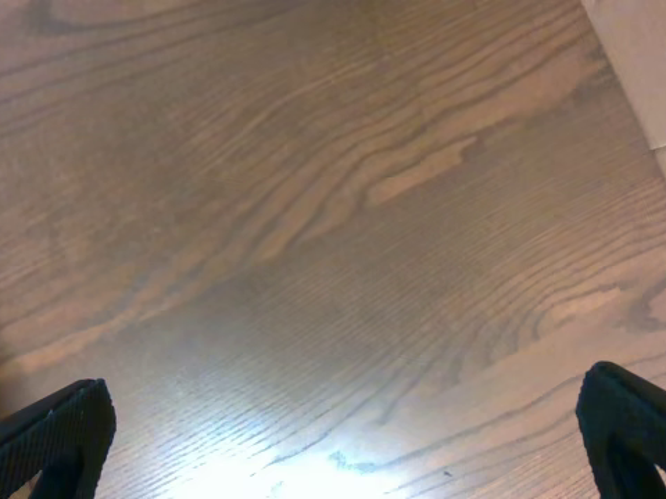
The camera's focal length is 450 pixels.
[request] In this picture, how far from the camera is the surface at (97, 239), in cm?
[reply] Around 38.1 centimetres.
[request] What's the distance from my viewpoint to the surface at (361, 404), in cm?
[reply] That's 40.3 centimetres.
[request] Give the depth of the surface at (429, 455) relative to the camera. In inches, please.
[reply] The depth is 16.1 inches.
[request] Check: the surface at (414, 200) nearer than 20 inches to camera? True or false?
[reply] true
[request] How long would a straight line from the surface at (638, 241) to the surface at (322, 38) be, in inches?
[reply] Estimated: 14.0 inches.
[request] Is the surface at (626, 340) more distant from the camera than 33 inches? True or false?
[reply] false
